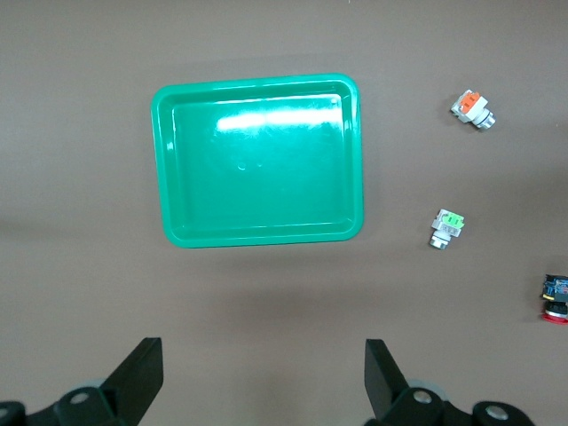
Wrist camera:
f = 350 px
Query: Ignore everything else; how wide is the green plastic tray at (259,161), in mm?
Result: The green plastic tray at (259,161): about 327 millimeters.
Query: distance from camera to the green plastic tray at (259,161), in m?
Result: That's 0.577 meters.
